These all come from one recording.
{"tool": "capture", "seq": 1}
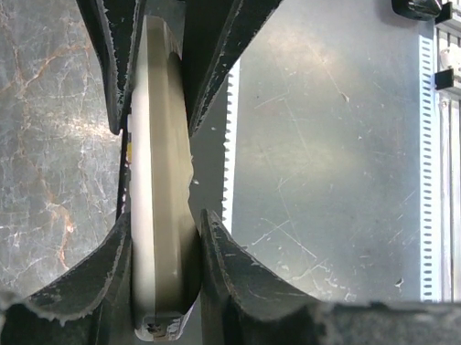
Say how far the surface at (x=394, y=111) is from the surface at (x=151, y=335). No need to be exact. 23 inches.
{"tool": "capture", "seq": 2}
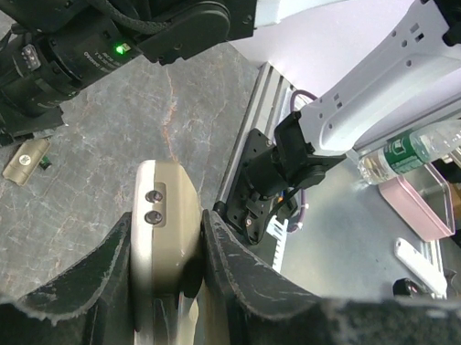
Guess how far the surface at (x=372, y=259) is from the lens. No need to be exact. 30 inches.
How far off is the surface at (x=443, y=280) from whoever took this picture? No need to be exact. 34 inches.
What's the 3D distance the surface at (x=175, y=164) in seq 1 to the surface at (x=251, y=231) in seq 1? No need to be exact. 13 inches.
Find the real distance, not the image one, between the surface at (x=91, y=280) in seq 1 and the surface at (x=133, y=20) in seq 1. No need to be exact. 3 inches.
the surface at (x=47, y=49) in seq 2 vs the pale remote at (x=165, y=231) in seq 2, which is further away The surface at (x=47, y=49) in seq 2.
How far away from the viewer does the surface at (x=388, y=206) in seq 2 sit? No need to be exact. 36 inches.
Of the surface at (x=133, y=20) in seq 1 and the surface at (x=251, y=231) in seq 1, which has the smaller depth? The surface at (x=133, y=20) in seq 1.
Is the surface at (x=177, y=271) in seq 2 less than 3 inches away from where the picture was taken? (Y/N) N.
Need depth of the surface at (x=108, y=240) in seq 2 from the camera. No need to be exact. 4 inches.
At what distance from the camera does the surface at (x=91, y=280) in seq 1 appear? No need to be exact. 3 inches.
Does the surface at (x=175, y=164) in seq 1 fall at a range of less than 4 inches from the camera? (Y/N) N.
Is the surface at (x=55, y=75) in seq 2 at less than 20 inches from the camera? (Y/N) Y.
